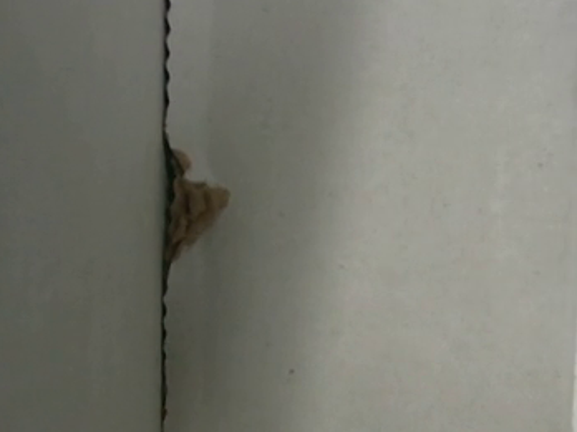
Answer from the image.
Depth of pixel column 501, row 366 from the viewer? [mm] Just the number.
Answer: 60
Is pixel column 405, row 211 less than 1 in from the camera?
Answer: No.
